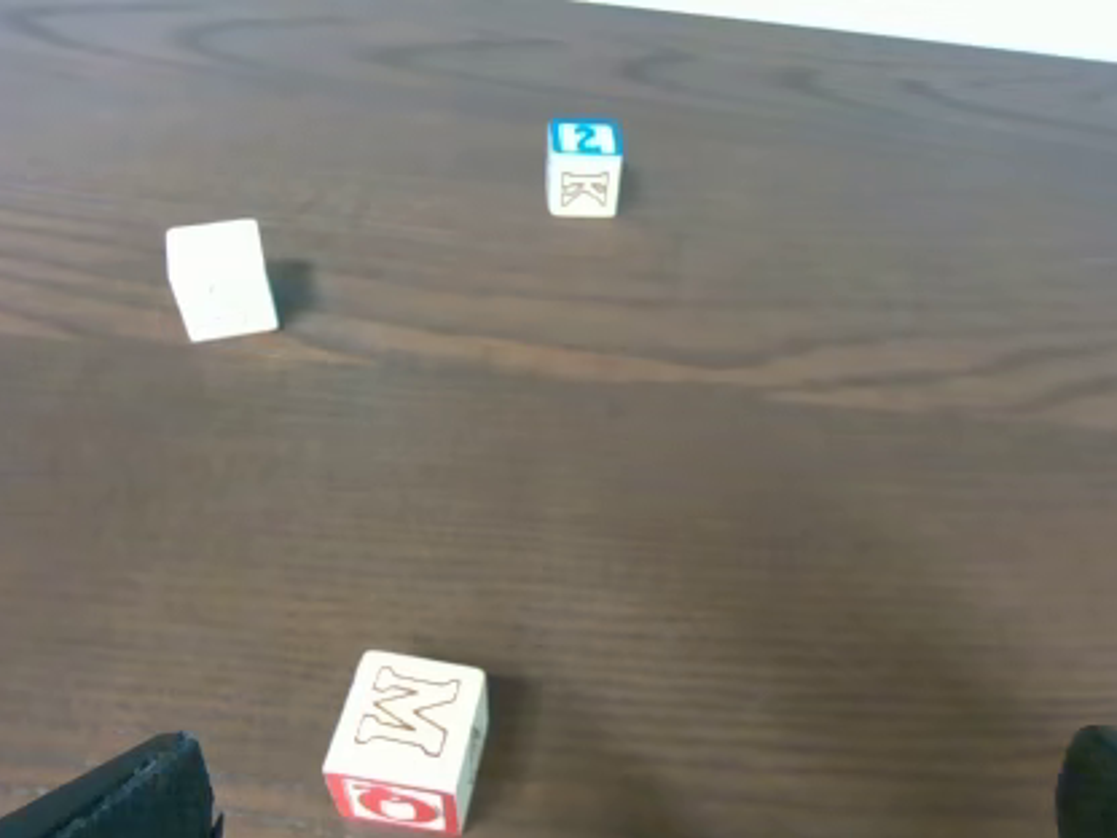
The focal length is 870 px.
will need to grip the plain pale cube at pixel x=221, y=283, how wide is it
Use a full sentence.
The breadth of the plain pale cube at pixel x=221, y=283 is about 3.3 centimeters.
